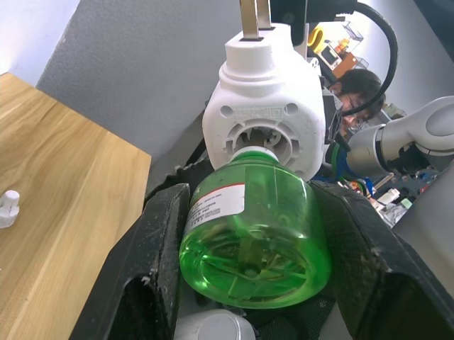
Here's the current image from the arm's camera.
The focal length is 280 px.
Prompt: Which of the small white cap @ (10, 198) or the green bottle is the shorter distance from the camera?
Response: The green bottle.

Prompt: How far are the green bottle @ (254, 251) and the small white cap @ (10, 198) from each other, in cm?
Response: 30.7 centimetres.

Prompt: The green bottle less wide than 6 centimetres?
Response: Yes.

